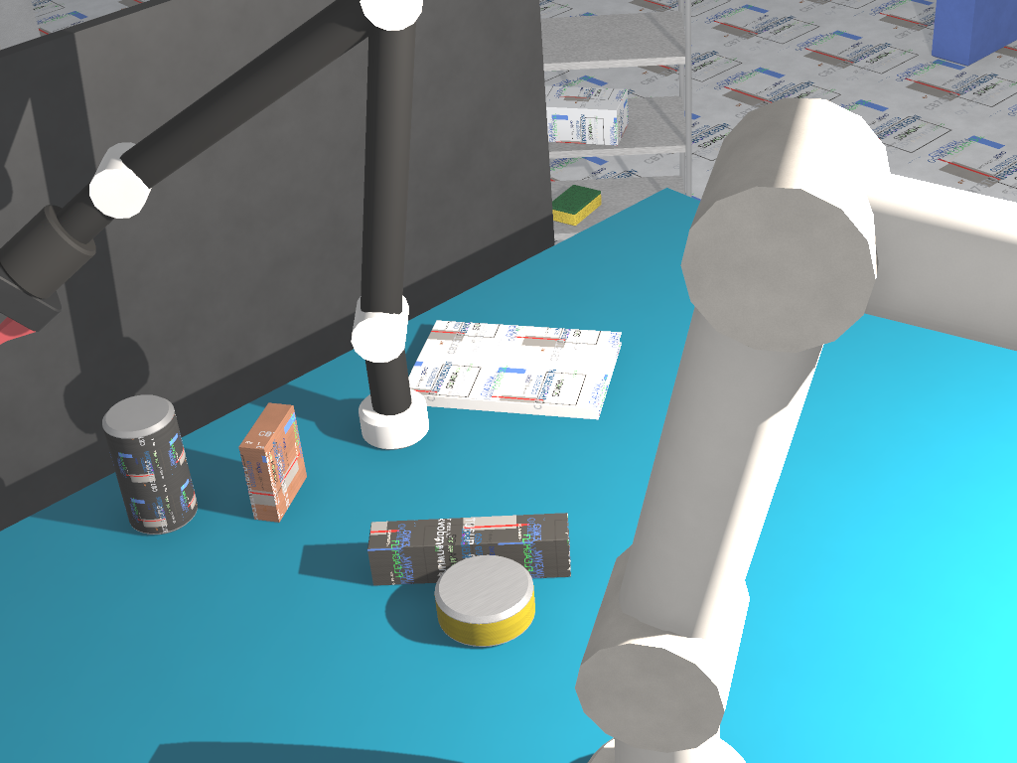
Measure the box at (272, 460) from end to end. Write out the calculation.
True size ≈ 10.2 cm
Edge pixels: (263, 410), (282, 515)
Size in pixels = √((282 - 263)² + (515 - 410)²) = 107 px
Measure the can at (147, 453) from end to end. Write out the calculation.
True size ≈ 13.3 cm
Edge pixels: (133, 396), (167, 532)
Size in pixels = √((167 - 133)² + (532 - 396)²) = 140 px
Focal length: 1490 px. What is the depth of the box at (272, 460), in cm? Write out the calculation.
Distance from the camera = focal length · true size / size in pixels = 1490 · 10.2 / 107 = 142.0 cm
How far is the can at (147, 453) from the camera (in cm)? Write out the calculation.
Distance from the camera = focal length · true size / size in pixels = 1490 · 13.3 / 140 = 141.6 cm
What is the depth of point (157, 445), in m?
1.36
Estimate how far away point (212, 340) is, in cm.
182.3
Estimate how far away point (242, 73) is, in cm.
132.0
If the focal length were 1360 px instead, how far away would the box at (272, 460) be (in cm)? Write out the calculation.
Distance from the camera = focal length · true size / size in pixels = 1360 · 10.2 / 107 = 129.6 cm
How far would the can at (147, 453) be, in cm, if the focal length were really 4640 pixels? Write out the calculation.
Distance from the camera = focal length · true size / size in pixels = 4640 · 13.3 / 140 = 440.8 cm
